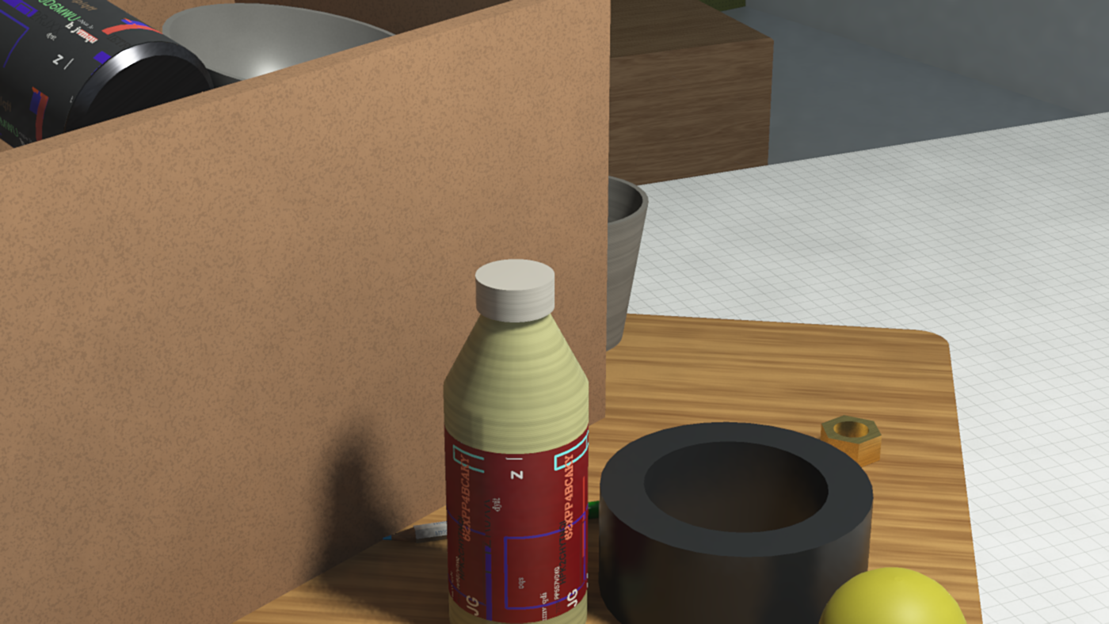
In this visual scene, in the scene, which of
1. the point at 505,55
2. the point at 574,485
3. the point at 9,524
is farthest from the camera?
the point at 505,55

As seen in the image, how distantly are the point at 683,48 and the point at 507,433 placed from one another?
2.38 metres

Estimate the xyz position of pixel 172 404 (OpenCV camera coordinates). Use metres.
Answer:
(-0.145, 0.035, 0.717)

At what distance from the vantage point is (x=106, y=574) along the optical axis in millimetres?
715

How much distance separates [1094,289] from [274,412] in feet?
1.75

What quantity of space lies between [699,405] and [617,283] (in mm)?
82

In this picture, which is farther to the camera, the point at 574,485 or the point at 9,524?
the point at 574,485

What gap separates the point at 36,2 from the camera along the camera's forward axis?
78.0cm

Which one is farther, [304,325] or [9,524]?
[304,325]

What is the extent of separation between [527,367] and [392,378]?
115 mm

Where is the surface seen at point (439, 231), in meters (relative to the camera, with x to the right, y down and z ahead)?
(-0.049, -0.034, 0.807)

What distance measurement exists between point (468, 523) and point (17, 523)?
0.556 feet

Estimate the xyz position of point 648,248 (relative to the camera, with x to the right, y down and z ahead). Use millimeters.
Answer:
(57, -38, 1142)

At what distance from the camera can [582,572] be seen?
0.76m

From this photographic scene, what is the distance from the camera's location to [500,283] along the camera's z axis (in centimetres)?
70.9

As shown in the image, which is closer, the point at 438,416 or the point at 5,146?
the point at 438,416

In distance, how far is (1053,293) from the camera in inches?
42.52

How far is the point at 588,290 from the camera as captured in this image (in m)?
0.90

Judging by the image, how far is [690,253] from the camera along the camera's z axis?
113.5cm

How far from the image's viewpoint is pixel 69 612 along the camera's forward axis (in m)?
0.70

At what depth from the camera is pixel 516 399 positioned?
0.71 meters

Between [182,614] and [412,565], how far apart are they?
108 mm

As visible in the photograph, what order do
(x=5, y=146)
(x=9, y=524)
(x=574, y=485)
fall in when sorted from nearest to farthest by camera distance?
(x=9, y=524)
(x=574, y=485)
(x=5, y=146)
